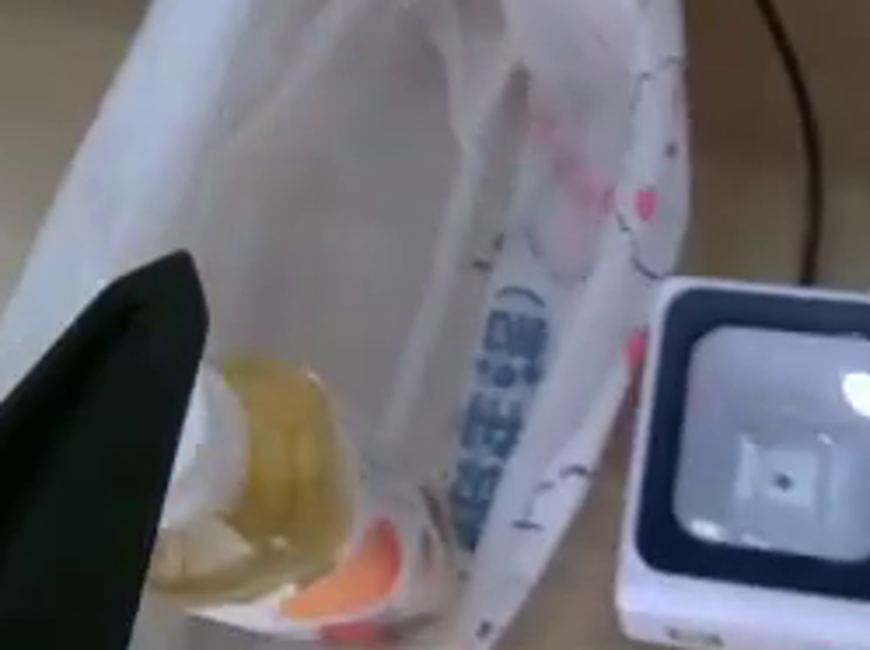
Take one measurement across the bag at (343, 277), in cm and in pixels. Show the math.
True size ~ 18.2 cm
Opposite edges: (73, 158), (619, 400)
Size in the image = sqrt((619 - 73)**2 + (400 - 158)**2) = 597 px
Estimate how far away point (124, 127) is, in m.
0.338
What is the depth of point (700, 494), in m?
0.347
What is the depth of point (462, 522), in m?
0.402
